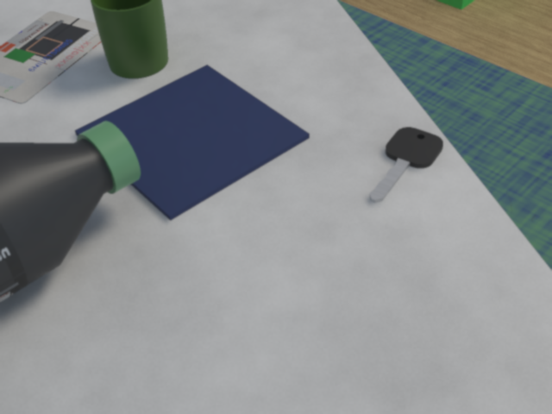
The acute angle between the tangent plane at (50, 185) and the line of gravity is 38 deg.
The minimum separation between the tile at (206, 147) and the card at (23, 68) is 2 in.
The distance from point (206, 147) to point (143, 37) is 3 in.
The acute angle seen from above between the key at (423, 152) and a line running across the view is 57 deg.
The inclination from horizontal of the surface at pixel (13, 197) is 39 deg.
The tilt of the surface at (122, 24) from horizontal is 89 deg.
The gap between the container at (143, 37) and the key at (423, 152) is 6 in.
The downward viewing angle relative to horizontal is 44 deg.
